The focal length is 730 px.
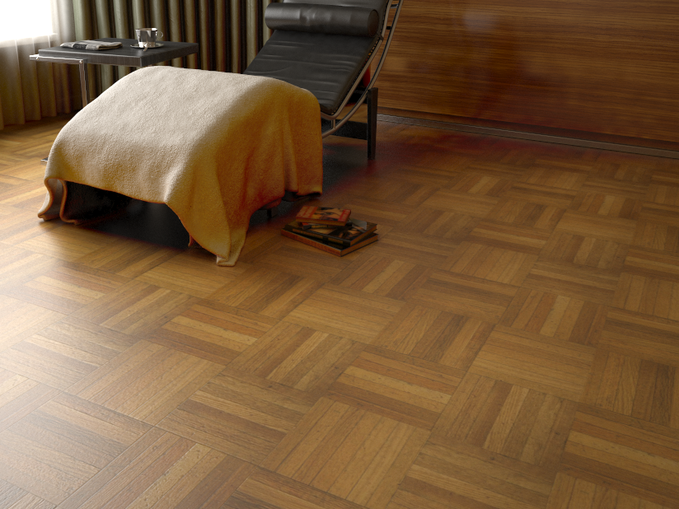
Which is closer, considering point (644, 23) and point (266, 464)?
point (266, 464)

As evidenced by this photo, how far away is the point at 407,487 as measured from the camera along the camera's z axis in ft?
4.69

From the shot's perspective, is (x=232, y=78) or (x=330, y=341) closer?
(x=330, y=341)

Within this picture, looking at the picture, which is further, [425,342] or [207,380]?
[425,342]

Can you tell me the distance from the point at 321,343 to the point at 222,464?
1.62ft

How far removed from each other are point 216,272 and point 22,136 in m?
2.04

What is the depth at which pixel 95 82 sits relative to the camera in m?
4.10

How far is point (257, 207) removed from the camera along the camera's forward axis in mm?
2613

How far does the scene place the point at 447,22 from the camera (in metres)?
3.81

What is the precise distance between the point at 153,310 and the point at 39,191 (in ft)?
3.98

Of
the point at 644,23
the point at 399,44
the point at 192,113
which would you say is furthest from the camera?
the point at 399,44

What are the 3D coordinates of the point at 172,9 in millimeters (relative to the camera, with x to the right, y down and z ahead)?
(-953, -1393, 4015)

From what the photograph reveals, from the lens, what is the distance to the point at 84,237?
8.22 ft

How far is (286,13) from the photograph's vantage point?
11.1ft

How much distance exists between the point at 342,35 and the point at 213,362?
2.03 meters

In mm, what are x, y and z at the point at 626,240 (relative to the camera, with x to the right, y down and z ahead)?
(1007, -50, 2571)

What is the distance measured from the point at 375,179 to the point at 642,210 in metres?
1.09

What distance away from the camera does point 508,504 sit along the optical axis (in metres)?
1.39

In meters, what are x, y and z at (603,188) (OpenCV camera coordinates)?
(1.13, -0.28, 3.11)

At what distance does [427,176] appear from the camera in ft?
10.6

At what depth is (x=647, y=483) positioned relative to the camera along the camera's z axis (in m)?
1.45

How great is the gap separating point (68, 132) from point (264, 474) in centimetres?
153

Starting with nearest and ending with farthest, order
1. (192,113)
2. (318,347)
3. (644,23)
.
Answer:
(318,347), (192,113), (644,23)
